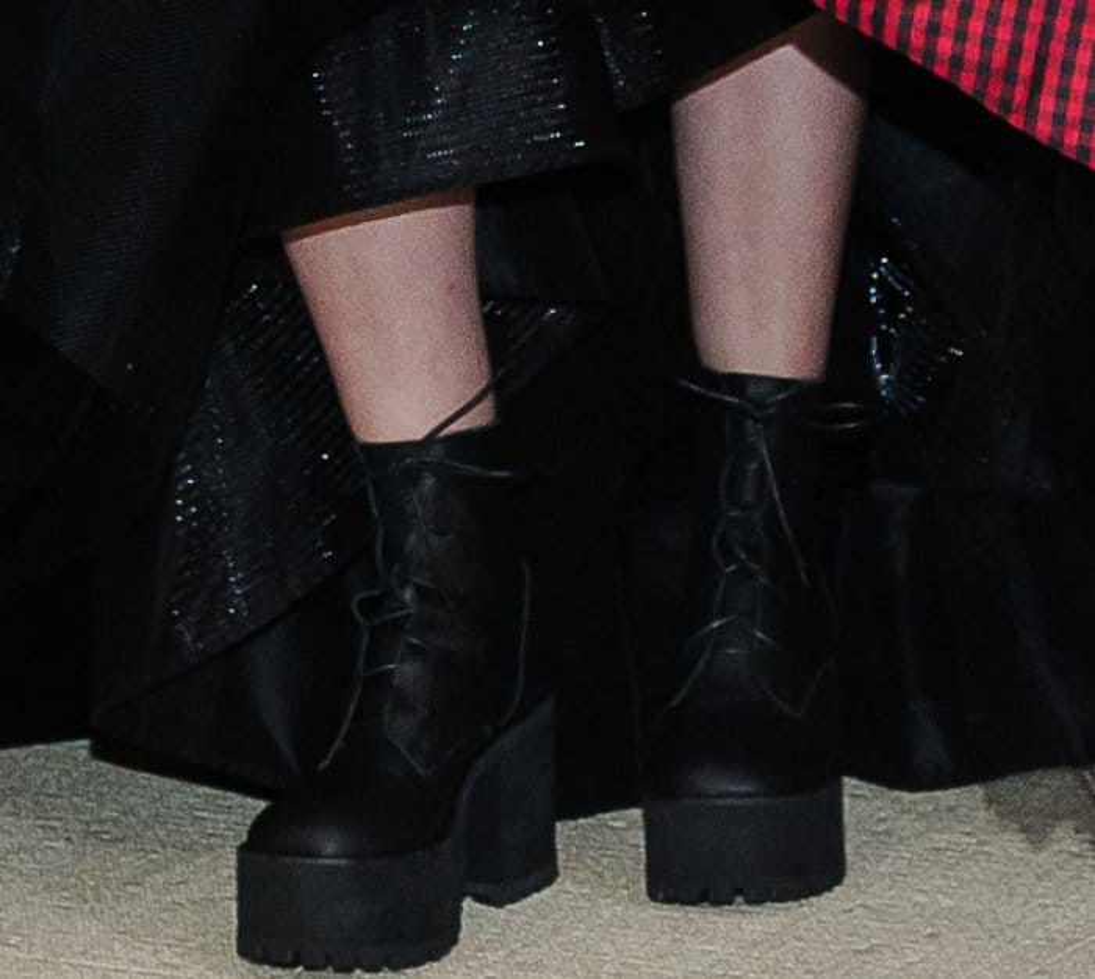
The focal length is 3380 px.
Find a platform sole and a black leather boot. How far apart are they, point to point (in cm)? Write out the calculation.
Platform sole: pixel (412, 881), depth ≈ 156.5 cm
Black leather boot: pixel (416, 735), depth ≈ 161.8 cm
Gap across the image ≈ 6.3 cm
Depth gap = 161.8 − 156.5 = 5.3 cm
Straight-line distance = √(gap across the image² + depth gap²) = √(6.3² + 5.3²) = 8.2 cm
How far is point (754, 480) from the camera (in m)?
1.694
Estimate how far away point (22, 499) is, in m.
1.750
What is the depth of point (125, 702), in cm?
178.1
